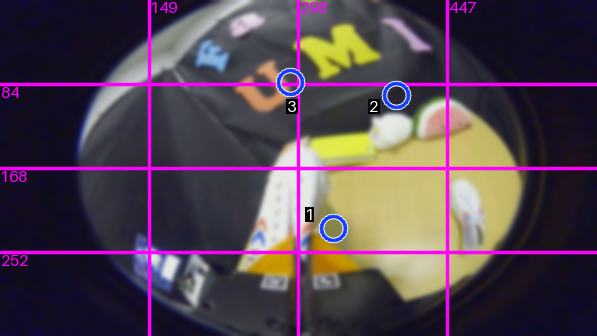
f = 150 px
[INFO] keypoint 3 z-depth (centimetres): 68.6
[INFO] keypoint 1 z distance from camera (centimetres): 30.2
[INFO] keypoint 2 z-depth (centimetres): 57.4
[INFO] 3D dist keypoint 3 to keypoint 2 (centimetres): 58.2
